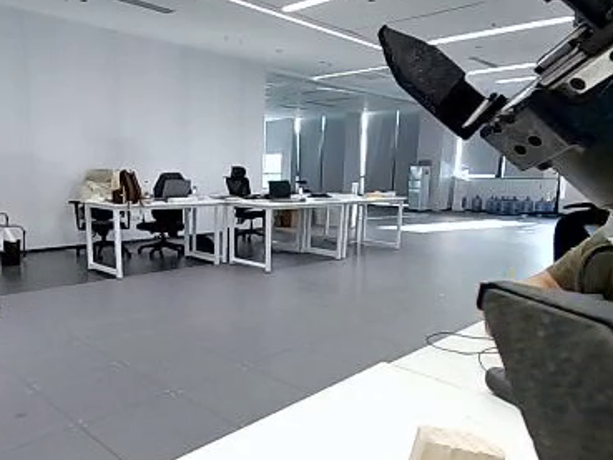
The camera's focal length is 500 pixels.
Operator: Between the point at (550, 322) and the point at (592, 20), which is at greater depth? Reply in plain English.
Robot: Between the point at (550, 322) and the point at (592, 20), the greater distance from the camera belongs to the point at (592, 20).
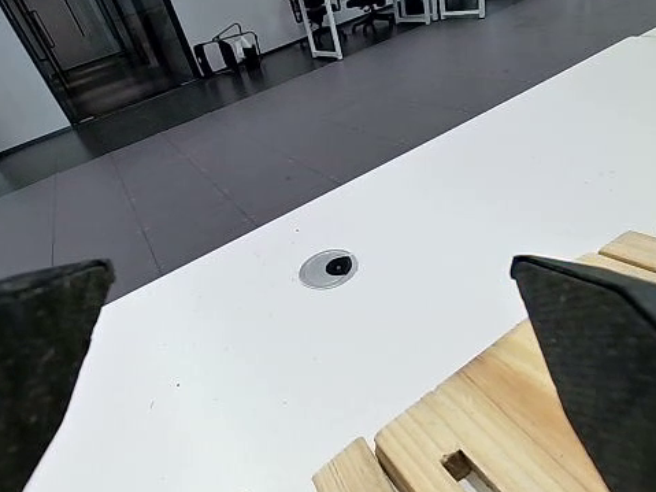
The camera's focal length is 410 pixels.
Operator: Between the point at (647, 270) and the point at (182, 391), which is at greater depth? Reply in plain English.
Robot: Between the point at (647, 270) and the point at (182, 391), the greater distance from the camera belongs to the point at (182, 391).
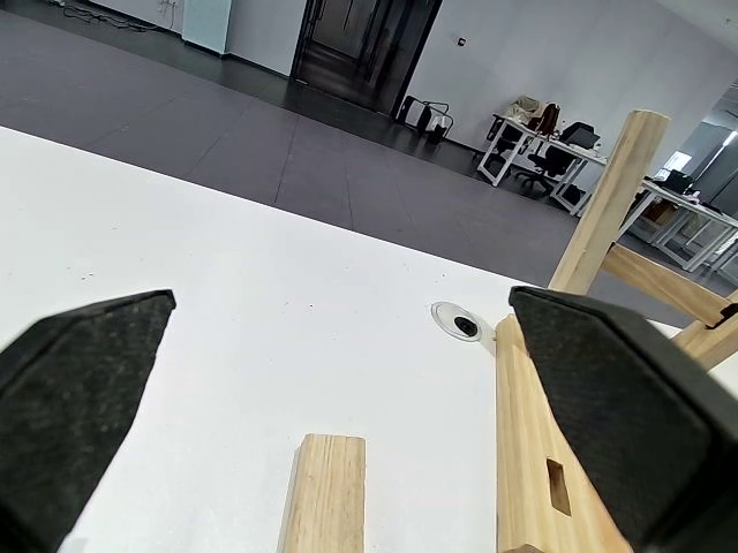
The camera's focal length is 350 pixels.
Operator: Between the point at (223, 282) and the point at (474, 341), which is at greater depth? Reply in plain English.
Robot: Between the point at (223, 282) and the point at (474, 341), the greater distance from the camera belongs to the point at (474, 341).
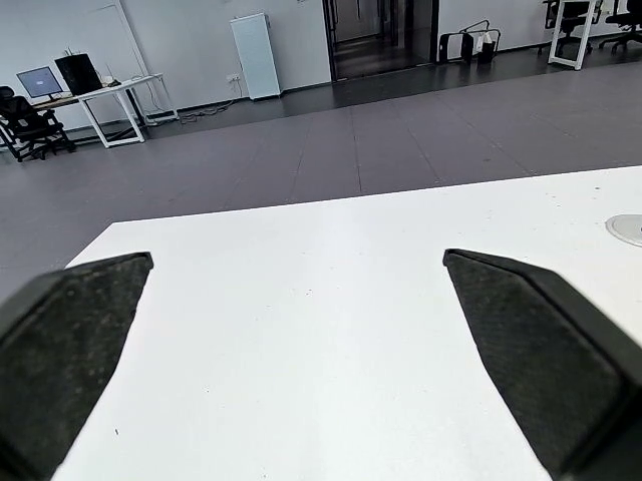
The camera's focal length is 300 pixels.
Operator: Between the point at (419, 262) and the point at (388, 390), which is at greater depth? Reply in plain English.
Robot: Between the point at (419, 262) and the point at (388, 390), the greater distance from the camera belongs to the point at (419, 262).
